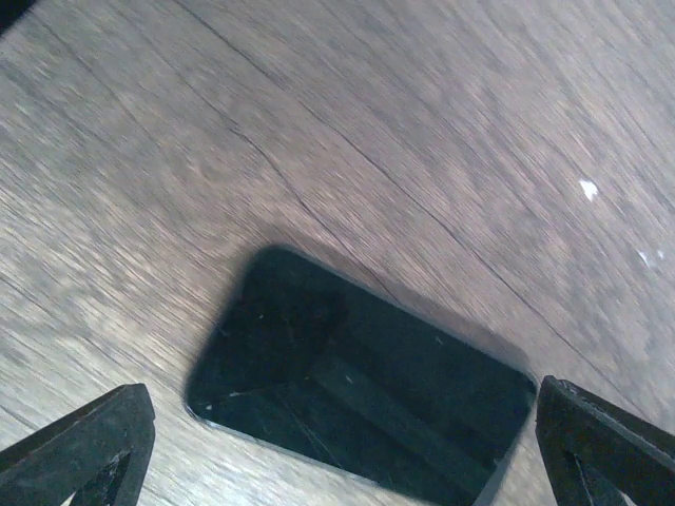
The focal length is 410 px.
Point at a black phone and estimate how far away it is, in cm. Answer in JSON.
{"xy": [314, 368], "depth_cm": 16.3}
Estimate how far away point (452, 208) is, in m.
0.182
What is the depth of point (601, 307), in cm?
21.3
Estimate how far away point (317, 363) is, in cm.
16.3
